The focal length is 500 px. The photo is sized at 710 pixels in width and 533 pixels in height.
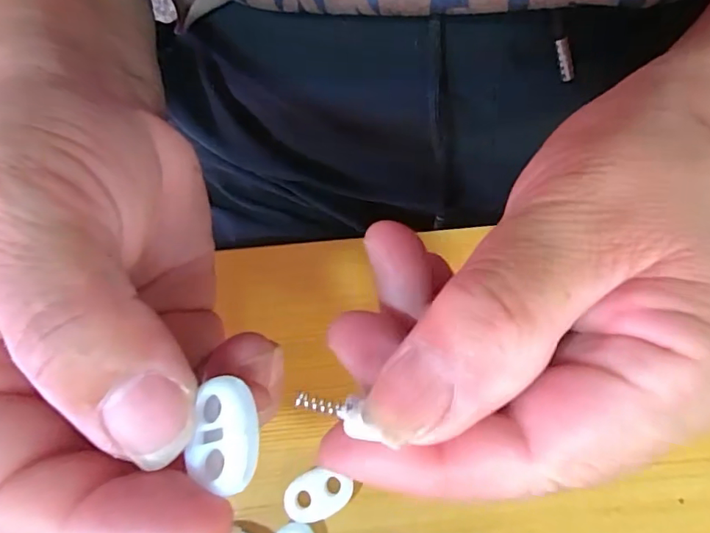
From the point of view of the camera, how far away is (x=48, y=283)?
9.5cm

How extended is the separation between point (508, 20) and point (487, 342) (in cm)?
15.8

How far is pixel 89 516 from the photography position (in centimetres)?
9.3

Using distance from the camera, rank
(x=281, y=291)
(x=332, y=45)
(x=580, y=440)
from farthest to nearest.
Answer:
(x=332, y=45), (x=281, y=291), (x=580, y=440)

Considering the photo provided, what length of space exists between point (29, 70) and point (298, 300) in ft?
0.34

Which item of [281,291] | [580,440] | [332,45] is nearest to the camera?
[580,440]

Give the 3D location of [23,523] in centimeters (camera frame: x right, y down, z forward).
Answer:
(-5.6, 4.4, 9.4)

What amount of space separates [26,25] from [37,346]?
0.11m

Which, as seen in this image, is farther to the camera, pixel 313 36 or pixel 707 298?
pixel 313 36

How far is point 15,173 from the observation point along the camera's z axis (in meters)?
0.10

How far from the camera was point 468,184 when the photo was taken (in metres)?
0.25

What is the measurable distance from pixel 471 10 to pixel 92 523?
18.0cm

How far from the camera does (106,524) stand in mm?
91

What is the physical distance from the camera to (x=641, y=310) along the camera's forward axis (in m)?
0.09

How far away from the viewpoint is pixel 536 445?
0.280ft

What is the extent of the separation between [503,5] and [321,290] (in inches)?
4.82

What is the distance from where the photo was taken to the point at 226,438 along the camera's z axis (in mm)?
99

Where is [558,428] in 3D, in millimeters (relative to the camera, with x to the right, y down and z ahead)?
(36, 28, 84)

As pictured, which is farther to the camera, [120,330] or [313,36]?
[313,36]

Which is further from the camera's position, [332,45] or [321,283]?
[332,45]

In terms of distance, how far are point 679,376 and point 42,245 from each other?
115 millimetres

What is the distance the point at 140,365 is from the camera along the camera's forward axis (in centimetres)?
9.8

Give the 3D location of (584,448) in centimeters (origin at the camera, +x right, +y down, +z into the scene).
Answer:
(4.0, 3.1, 8.2)
